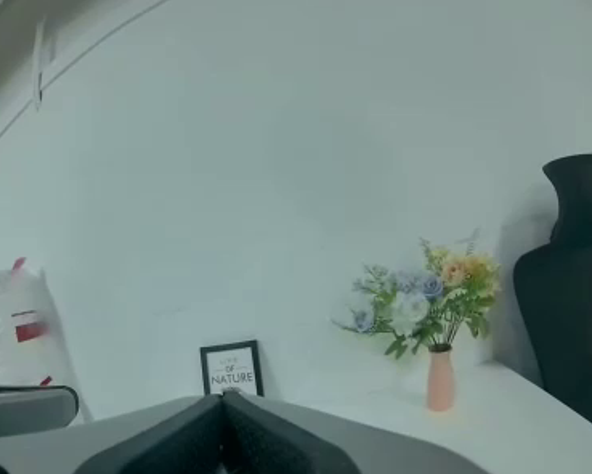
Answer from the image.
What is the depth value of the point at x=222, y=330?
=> Close to 54.9 cm.
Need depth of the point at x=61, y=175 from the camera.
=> 59.9 cm or so.
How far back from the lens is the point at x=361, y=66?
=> It's roughly 60.4 cm from the lens.
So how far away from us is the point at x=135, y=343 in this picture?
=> It's about 54.6 cm away.
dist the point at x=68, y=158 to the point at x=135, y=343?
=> Just about 70.3 cm.
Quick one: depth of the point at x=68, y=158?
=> It's roughly 60.4 cm from the lens.
